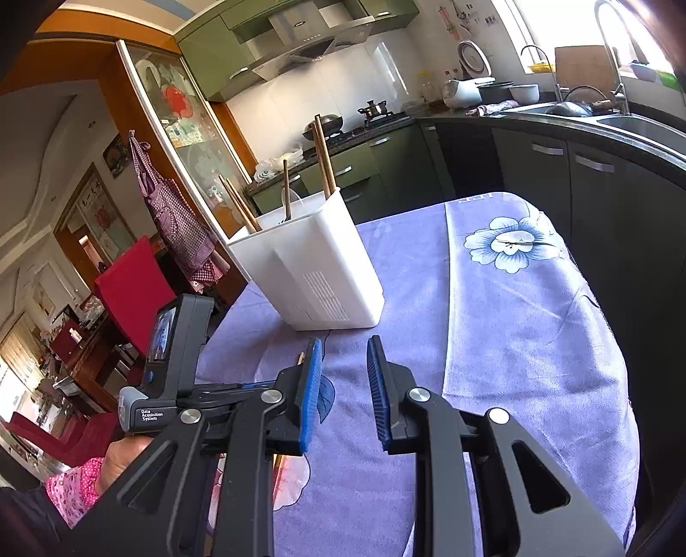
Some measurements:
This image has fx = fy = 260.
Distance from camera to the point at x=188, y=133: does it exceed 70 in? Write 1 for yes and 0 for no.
0
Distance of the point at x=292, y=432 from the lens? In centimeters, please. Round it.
The range from the camera to the point at x=292, y=432 is 7 cm.
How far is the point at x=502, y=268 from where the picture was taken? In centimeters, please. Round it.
The depth of the point at x=502, y=268 is 29 cm.
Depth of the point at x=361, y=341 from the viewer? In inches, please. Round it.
From the lens, the point at x=361, y=341 is about 12 in away.
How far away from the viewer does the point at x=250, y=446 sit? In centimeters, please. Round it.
The range from the camera to the point at x=250, y=446 is 6 cm.
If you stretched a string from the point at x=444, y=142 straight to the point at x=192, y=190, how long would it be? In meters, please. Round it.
The point at x=192, y=190 lies at a distance from the point at x=444, y=142 of about 1.37 m.
